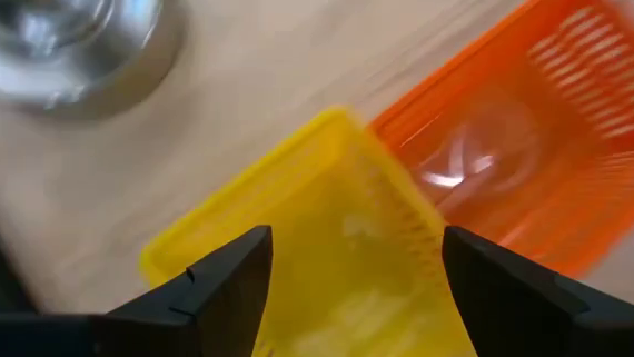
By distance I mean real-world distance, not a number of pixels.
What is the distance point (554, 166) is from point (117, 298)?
277 millimetres

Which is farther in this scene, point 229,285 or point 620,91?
point 620,91

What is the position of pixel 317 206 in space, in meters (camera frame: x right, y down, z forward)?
(0.001, 0.017, 0.217)

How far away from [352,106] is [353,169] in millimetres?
40

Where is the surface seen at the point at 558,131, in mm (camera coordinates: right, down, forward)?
(159, -31, 229)

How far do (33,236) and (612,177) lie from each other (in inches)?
13.44

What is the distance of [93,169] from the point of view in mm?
215

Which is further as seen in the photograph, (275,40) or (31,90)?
(275,40)

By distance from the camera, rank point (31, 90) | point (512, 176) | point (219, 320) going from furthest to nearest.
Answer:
1. point (512, 176)
2. point (31, 90)
3. point (219, 320)

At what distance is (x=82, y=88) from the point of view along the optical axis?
0.621 feet

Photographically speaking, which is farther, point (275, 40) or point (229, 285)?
point (275, 40)

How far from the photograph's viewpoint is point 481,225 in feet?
0.72

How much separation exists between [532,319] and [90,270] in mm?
221

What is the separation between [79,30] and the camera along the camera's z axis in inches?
7.32

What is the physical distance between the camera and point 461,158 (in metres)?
0.23

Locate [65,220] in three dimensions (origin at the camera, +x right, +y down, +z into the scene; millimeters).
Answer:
(-144, 24, 210)

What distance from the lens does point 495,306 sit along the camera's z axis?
0.08 meters

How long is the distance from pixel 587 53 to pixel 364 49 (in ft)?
0.46

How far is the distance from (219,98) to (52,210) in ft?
0.38

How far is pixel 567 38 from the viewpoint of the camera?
0.22 metres

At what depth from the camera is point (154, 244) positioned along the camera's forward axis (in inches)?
7.97

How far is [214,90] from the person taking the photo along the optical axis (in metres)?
0.22

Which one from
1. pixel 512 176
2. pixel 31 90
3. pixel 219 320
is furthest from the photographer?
pixel 512 176
